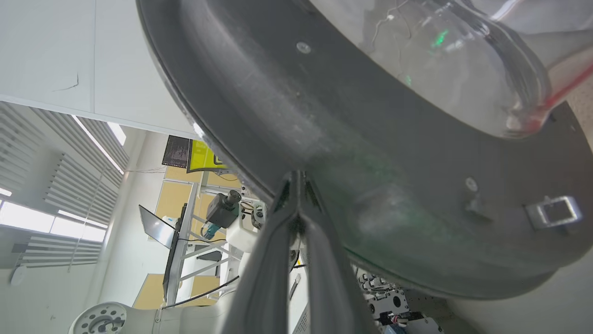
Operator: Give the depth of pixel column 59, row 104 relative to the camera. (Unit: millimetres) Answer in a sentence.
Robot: The distance from the camera to pixel column 59, row 104 is 708 millimetres.
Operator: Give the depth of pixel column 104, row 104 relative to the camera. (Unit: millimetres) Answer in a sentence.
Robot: The distance from the camera to pixel column 104, row 104 is 725 millimetres.
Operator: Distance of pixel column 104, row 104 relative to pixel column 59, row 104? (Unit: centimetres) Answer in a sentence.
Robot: A straight line from pixel column 59, row 104 to pixel column 104, row 104 would be 14.6 centimetres long.
